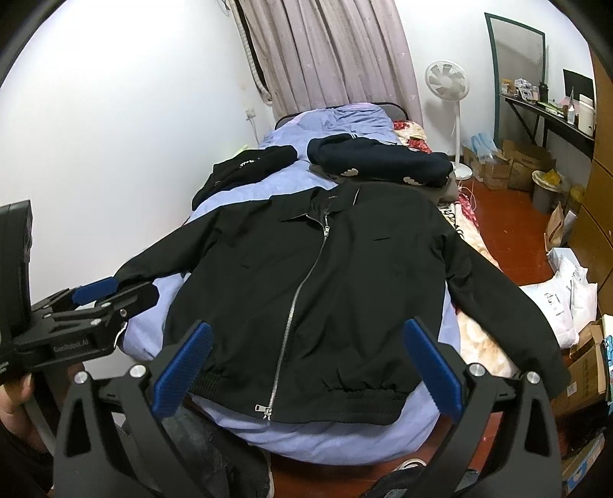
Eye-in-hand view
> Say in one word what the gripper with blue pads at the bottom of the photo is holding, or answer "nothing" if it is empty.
Nothing
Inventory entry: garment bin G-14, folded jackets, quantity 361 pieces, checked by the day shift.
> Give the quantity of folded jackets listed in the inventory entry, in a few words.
361 pieces
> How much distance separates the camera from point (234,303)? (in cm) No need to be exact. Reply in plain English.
Maybe 43 cm.
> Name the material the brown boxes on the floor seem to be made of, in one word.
Cardboard
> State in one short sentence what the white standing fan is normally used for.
It is used to move air and cool people in a room.
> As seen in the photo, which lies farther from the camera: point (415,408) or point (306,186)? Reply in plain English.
My answer is point (306,186).
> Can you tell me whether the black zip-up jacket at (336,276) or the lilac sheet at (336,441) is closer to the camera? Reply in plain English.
It's the lilac sheet.
